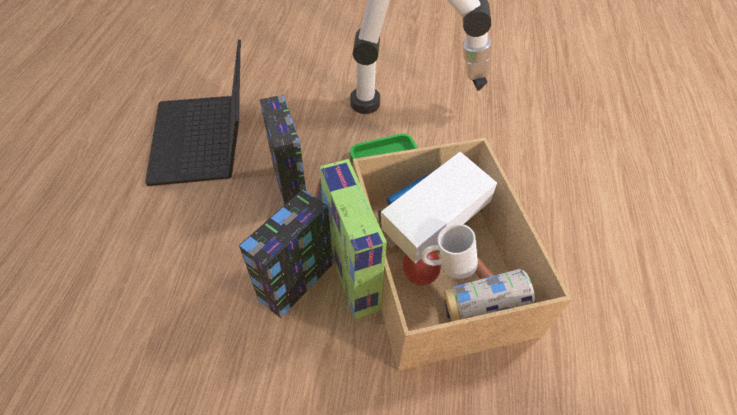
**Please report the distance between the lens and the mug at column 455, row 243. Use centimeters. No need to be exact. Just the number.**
95

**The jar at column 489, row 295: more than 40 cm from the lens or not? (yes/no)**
Yes

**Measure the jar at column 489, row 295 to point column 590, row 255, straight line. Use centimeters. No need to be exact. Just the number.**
37

